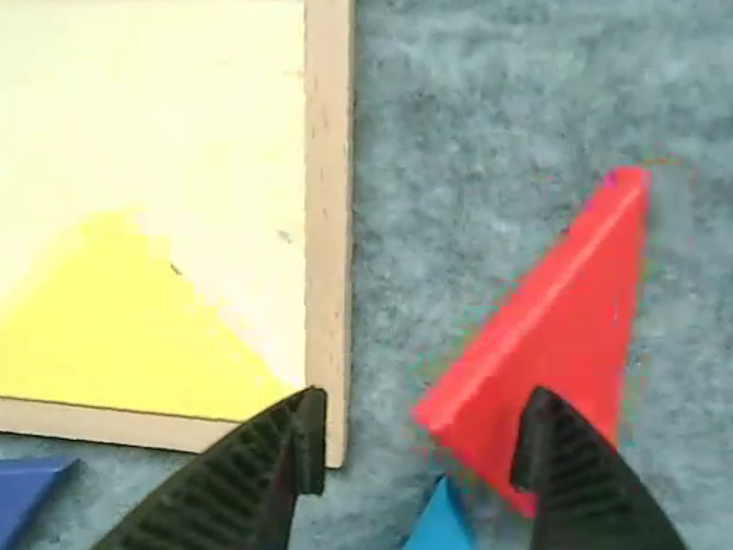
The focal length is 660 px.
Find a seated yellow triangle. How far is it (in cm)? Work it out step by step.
Pixel: (105, 327)
Edge pixels: (113, 407), (134, 213)
Apparent size = √((134 - 113)² + (407 - 213)²) = 195 px
Real size ≈ 4.7 cm
Distance = focal length · real size / apparent size = 660 · 4.7 / 195 = 15.9 cm
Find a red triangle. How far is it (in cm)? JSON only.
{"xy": [558, 334], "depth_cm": 13.2}
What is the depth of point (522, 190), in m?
0.15
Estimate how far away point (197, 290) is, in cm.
16.0
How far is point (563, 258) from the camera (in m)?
0.14
